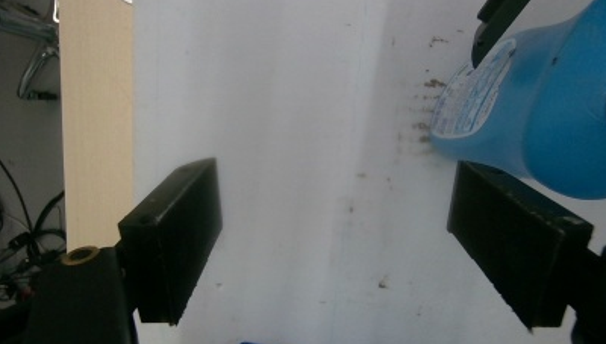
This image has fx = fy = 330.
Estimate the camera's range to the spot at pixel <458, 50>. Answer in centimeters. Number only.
25.8
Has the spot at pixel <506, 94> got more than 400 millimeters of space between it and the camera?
nope
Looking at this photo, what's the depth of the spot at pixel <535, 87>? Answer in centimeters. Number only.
12.4
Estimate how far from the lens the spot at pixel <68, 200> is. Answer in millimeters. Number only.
358
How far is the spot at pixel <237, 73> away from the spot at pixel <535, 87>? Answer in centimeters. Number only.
22.5
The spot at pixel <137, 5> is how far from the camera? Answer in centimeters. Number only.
29.0
